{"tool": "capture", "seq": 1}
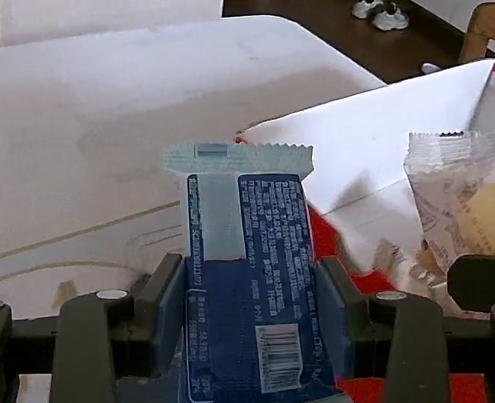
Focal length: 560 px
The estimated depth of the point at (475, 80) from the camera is 46.2 centimeters.
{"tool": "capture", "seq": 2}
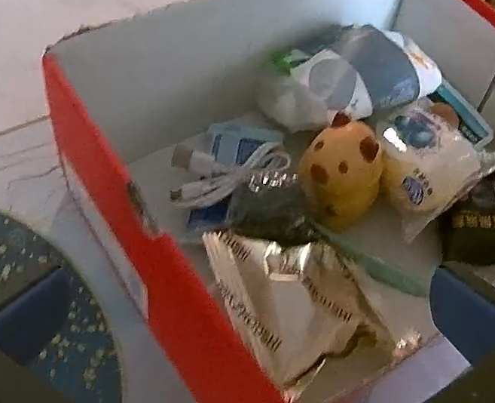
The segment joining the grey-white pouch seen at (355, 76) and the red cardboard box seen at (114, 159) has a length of 14.6 centimeters.
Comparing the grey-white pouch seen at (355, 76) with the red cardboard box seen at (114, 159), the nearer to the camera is the red cardboard box.
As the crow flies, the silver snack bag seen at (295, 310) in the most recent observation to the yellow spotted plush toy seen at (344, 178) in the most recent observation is 8.2 centimeters.
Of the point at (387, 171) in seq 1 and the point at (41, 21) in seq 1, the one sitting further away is the point at (41, 21) in seq 1.
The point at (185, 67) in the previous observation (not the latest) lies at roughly 59.4 centimeters from the camera.
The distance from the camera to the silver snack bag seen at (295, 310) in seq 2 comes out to 25.7 centimeters.
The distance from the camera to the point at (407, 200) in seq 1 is 47.3 centimeters.
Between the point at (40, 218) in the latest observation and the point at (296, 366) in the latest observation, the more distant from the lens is the point at (40, 218) in the latest observation.
